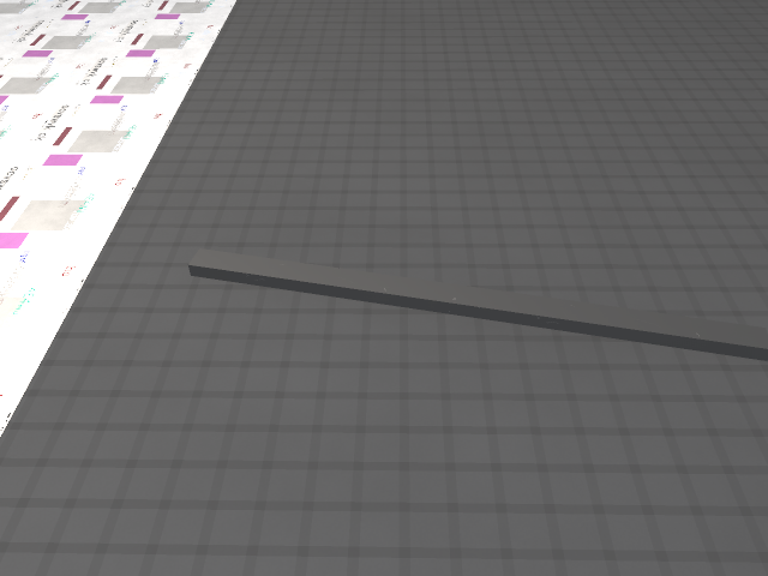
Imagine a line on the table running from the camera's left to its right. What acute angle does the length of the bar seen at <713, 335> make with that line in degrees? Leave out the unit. 13
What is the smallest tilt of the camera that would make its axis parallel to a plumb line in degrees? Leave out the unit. 49
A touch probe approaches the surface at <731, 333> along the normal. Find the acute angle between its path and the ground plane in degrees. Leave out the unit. 90
